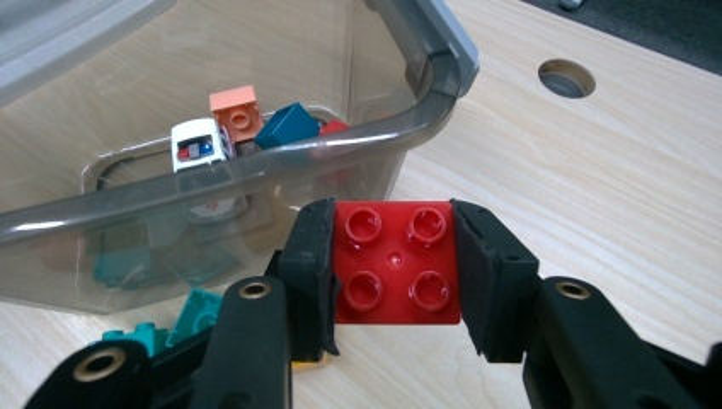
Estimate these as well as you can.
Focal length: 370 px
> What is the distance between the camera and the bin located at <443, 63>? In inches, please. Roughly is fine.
6 in
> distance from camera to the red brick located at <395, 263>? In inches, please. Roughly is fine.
4 in
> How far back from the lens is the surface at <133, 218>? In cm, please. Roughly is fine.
11 cm
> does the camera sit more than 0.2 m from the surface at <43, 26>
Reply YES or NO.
YES
